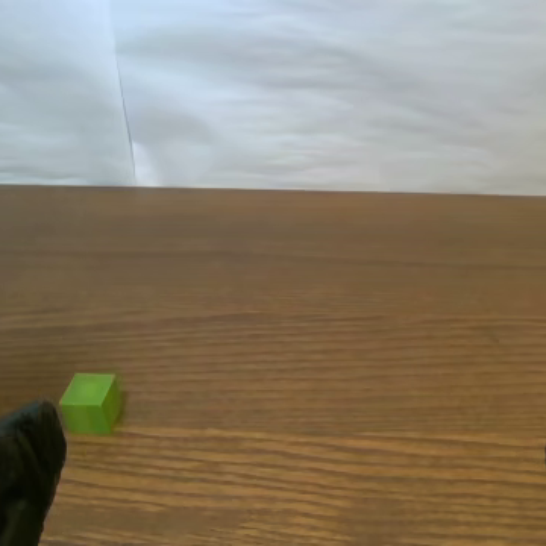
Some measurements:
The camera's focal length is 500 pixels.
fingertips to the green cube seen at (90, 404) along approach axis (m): 0.154
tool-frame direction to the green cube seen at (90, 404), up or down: down
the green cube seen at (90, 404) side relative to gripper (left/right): left
